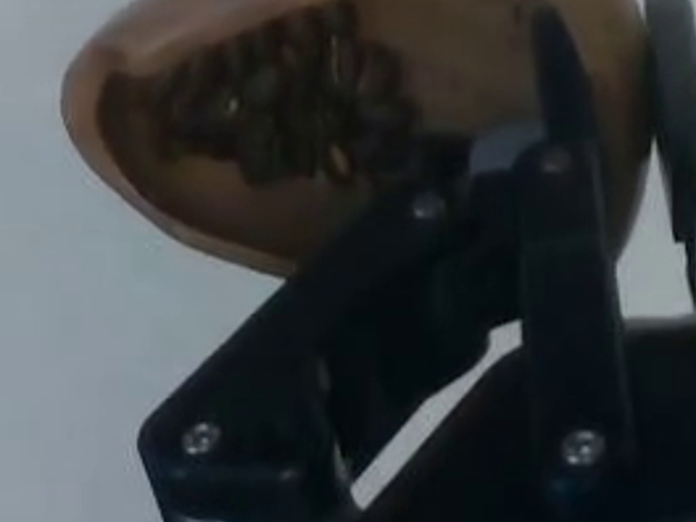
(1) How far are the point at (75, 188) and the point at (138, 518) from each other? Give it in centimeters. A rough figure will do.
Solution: 19 cm
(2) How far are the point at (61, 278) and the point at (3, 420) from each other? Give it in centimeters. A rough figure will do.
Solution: 10 cm
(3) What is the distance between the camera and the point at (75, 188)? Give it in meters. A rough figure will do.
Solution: 0.61 m
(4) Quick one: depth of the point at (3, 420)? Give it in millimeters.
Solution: 710 mm
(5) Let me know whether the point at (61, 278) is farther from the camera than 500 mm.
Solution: Yep
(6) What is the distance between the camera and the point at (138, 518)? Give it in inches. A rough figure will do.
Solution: 29 in
